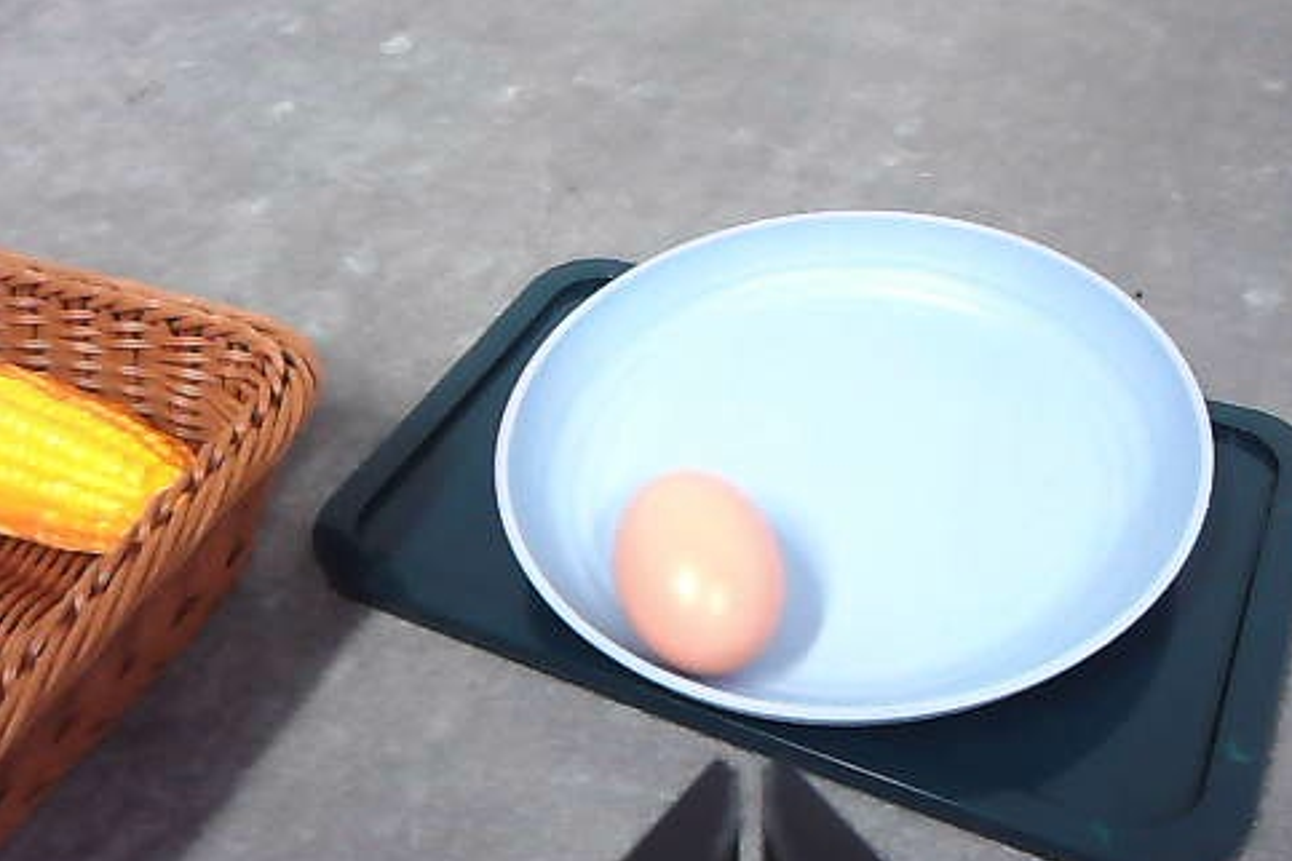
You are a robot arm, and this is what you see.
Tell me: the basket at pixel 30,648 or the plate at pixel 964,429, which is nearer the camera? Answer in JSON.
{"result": "basket"}
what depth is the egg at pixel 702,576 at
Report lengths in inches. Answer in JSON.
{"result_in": 11.5}
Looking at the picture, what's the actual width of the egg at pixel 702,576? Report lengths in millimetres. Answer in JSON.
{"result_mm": 42}
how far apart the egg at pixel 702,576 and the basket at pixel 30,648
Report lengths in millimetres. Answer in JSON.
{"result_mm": 147}
